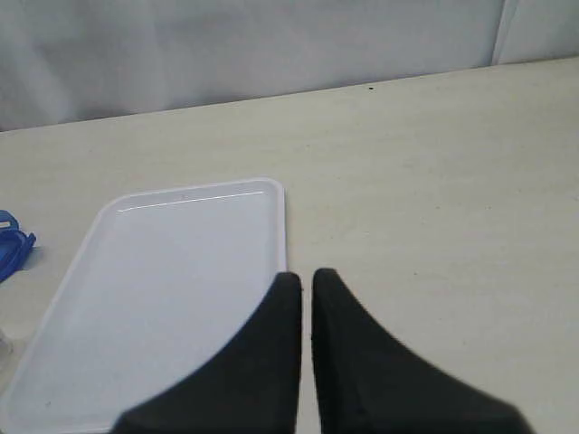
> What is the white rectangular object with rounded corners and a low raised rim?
It is a shallow, empty tray.
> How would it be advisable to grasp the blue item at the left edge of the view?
Gently, from above.
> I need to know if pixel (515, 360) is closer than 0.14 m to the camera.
no
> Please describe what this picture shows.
The picture shows an empty white tray on a pale wood-toned tabletop, with a partly visible blue object at the left edge and dark gripper fingers in the foreground.
